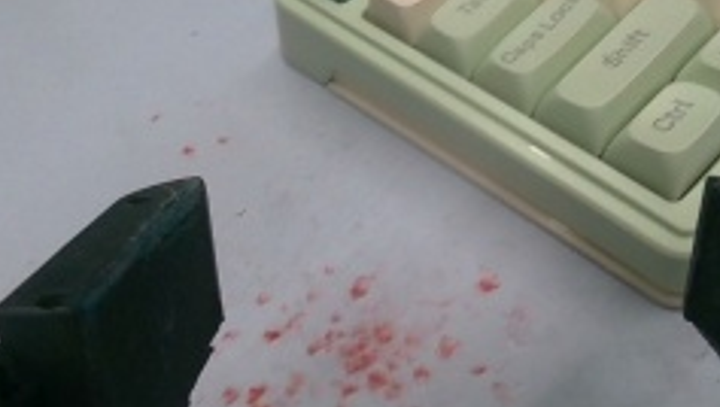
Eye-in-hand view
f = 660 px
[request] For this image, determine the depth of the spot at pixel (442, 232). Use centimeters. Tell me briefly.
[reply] From the viewpoint of this photo, the spot at pixel (442, 232) is 16.5 centimeters away.
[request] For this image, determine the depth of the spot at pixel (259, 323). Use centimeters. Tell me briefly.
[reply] From the viewpoint of this photo, the spot at pixel (259, 323) is 16.8 centimeters away.
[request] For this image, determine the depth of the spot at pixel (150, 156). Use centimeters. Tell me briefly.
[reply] From the viewpoint of this photo, the spot at pixel (150, 156) is 21.9 centimeters away.
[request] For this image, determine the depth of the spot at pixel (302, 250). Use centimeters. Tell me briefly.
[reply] From the viewpoint of this photo, the spot at pixel (302, 250) is 17.7 centimeters away.
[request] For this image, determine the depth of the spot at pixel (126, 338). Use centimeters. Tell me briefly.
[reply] From the viewpoint of this photo, the spot at pixel (126, 338) is 7.9 centimeters away.
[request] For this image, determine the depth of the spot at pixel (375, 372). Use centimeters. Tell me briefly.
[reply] From the viewpoint of this photo, the spot at pixel (375, 372) is 15.0 centimeters away.
